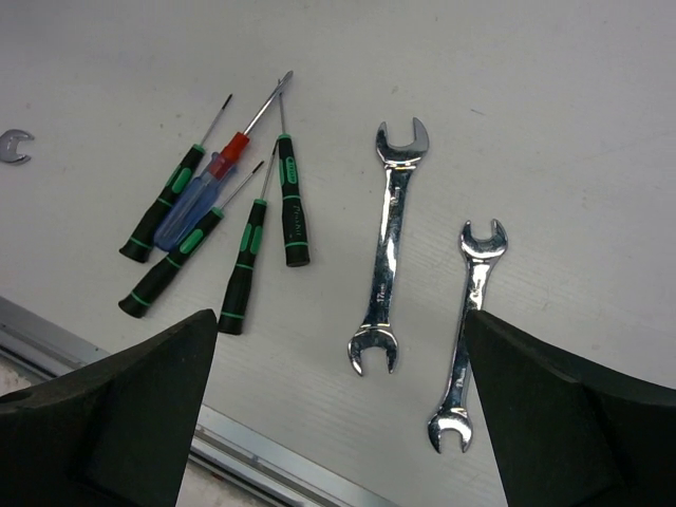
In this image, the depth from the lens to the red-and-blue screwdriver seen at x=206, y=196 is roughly 0.304 m.
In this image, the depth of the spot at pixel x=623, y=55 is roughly 0.295 m.
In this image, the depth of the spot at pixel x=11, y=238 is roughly 0.327 m.
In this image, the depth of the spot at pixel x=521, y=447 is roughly 0.102 m.
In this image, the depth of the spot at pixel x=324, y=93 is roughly 0.315 m.
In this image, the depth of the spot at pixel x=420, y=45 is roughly 0.312 m.
